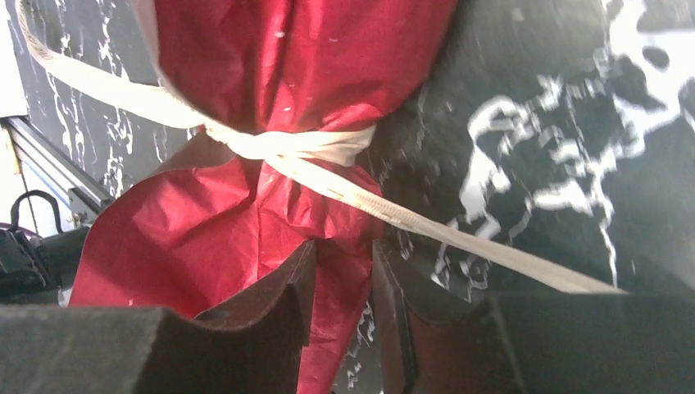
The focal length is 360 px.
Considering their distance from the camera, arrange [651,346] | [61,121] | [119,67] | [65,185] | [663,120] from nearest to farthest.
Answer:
1. [651,346]
2. [663,120]
3. [119,67]
4. [61,121]
5. [65,185]

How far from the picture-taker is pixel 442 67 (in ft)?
0.467

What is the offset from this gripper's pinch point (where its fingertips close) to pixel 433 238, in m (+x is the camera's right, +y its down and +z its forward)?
(0.048, 0.000, 0.018)

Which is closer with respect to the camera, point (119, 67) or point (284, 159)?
point (284, 159)

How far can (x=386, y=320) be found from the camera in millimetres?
87

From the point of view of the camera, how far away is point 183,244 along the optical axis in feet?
0.556

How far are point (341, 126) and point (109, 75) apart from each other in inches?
11.12

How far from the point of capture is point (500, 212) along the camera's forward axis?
145mm

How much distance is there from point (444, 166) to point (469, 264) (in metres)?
0.046

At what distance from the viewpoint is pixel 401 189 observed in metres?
0.170

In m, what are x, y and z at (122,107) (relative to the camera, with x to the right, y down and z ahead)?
(-0.198, -0.082, 0.308)

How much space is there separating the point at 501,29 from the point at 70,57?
0.401 m

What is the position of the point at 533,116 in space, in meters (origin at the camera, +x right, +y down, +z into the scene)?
(0.067, -0.031, 0.129)

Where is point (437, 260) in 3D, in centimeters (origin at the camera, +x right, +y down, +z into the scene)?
(4.2, 2.9, 16.9)

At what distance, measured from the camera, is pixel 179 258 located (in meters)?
0.168

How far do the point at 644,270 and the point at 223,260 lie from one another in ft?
0.565

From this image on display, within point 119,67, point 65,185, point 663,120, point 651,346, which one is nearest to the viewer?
point 651,346

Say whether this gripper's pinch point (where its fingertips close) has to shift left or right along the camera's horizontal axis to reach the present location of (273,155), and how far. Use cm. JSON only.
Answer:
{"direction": "left", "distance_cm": 2.2}

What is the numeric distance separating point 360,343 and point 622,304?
7.89 inches

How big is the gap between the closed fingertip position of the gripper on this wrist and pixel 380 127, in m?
0.059

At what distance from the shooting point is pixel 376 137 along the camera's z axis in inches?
6.67

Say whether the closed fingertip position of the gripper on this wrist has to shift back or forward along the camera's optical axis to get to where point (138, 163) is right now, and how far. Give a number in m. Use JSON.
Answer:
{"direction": "forward", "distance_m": 0.175}

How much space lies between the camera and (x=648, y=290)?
0.123 metres

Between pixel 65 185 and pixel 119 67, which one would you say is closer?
pixel 119 67

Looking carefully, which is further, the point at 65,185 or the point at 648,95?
the point at 65,185

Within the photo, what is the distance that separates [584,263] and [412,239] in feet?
0.233

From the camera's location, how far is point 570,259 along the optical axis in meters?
0.135
